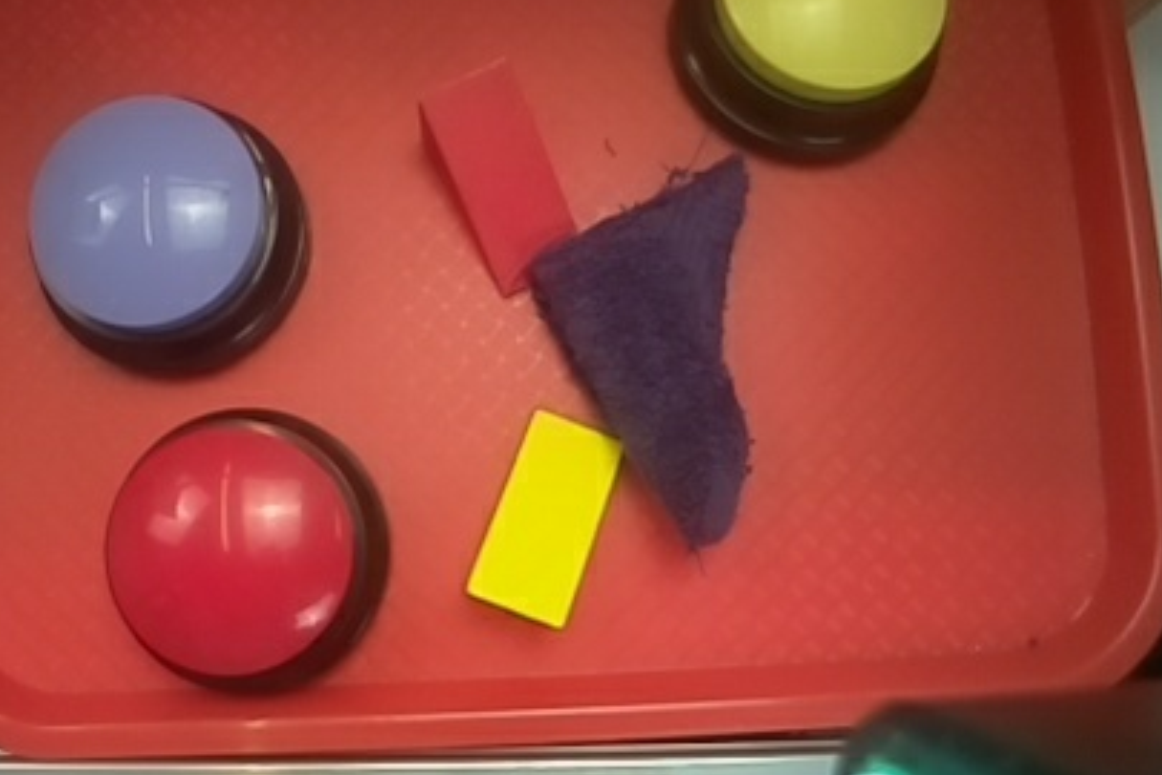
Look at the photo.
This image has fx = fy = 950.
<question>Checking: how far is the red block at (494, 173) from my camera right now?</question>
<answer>288mm</answer>
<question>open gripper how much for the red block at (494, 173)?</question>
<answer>31mm</answer>
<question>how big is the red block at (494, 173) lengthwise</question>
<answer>57mm</answer>
